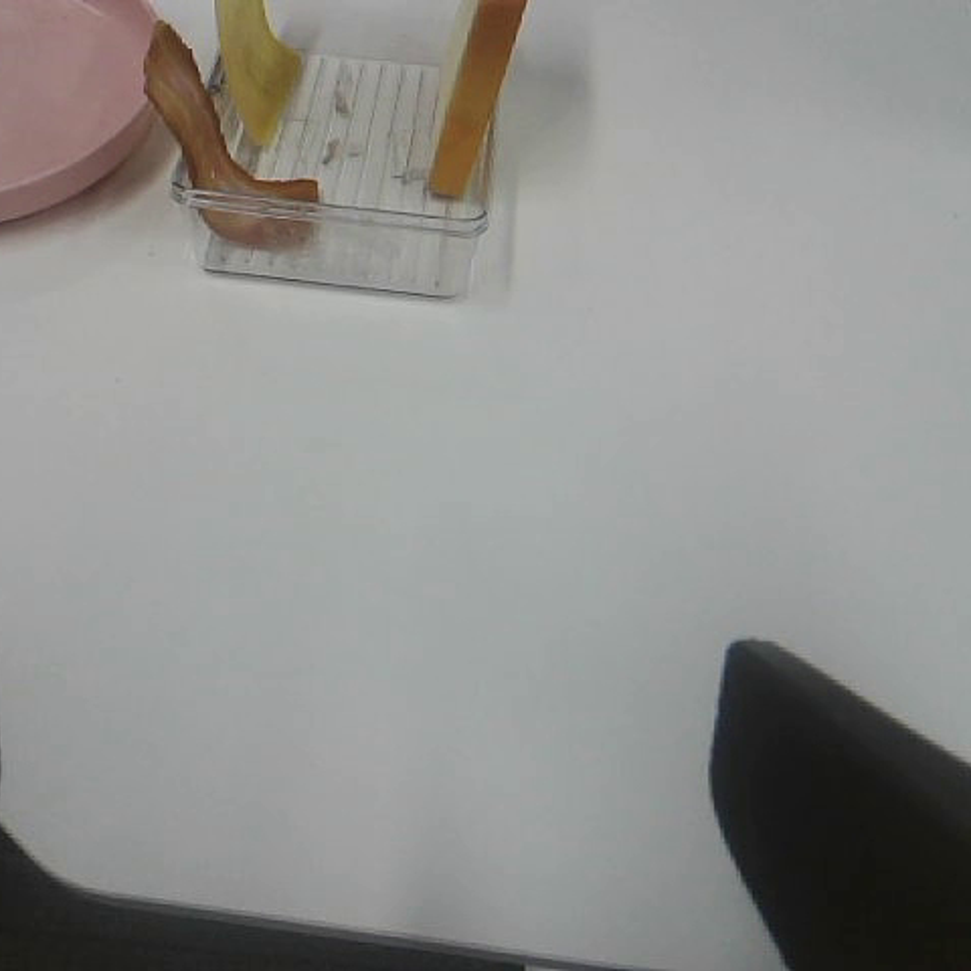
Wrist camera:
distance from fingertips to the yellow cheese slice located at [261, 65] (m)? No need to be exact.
0.44 m

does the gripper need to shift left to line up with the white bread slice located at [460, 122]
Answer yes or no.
no

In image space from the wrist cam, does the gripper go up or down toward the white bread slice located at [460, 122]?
up

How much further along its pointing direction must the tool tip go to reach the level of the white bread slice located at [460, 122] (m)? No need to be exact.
0.37 m

